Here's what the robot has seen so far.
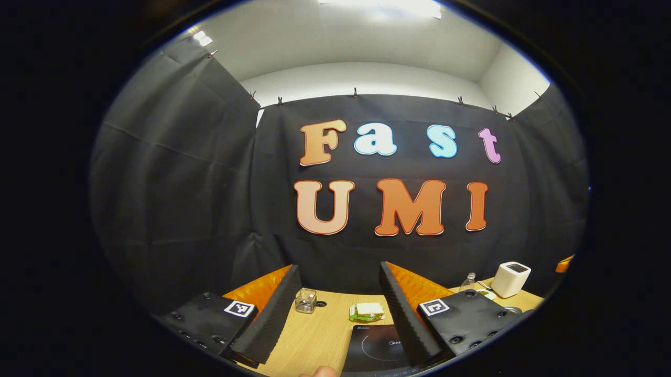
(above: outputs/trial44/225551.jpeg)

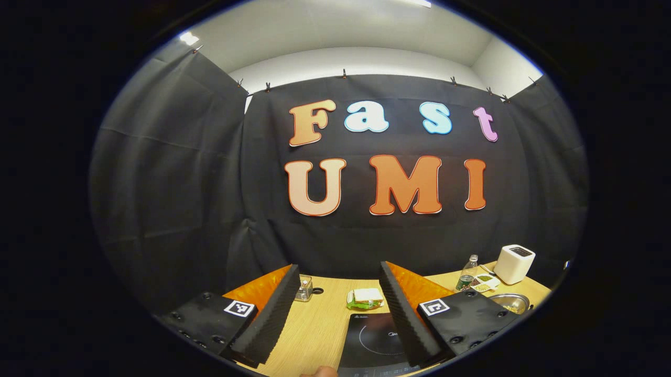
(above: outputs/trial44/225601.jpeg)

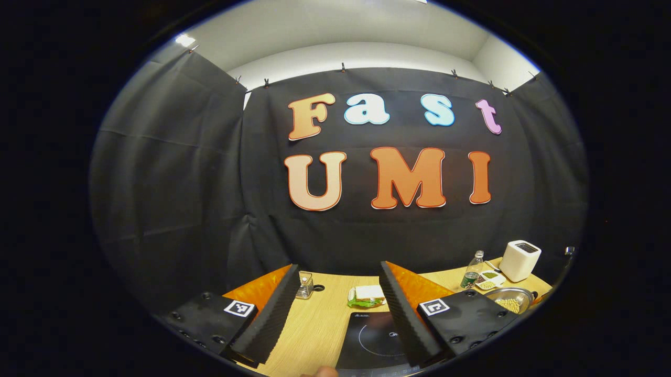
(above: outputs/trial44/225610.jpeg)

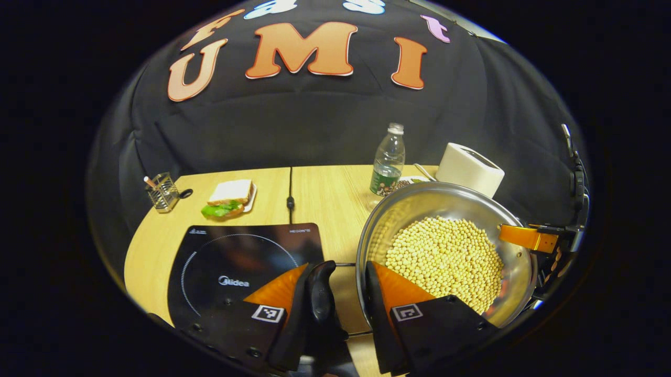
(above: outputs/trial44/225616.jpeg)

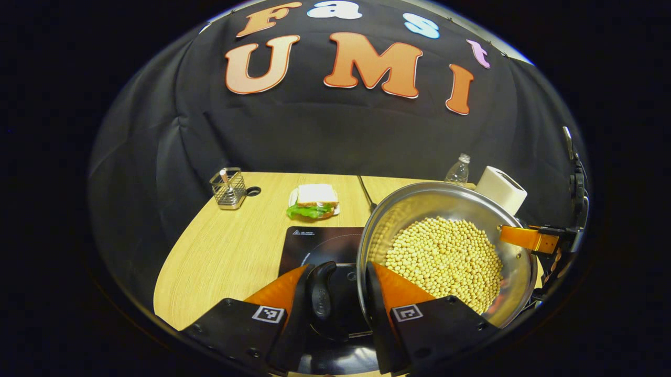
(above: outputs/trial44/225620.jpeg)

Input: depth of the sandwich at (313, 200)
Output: 41.8 cm.
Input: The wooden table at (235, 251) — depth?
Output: 29.2 cm.
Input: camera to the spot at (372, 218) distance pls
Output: 14.4 cm.
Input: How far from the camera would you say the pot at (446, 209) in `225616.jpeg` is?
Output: 20.9 cm.
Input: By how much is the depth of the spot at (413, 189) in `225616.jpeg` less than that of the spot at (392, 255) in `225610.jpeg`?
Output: 53.6 cm.
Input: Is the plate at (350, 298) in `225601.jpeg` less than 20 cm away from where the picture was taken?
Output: Nope.
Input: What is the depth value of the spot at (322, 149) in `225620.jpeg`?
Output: 65.0 cm.
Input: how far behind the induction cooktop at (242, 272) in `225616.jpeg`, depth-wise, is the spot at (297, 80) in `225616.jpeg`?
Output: 25.1 cm.
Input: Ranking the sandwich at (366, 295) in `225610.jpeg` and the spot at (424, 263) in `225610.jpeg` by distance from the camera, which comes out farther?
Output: The spot at (424, 263) in `225610.jpeg`.
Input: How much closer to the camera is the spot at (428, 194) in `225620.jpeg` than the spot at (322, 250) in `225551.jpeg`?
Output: 62.0 cm.
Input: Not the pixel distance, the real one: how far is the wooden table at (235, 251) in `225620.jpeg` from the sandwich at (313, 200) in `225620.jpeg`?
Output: 23.5 cm.
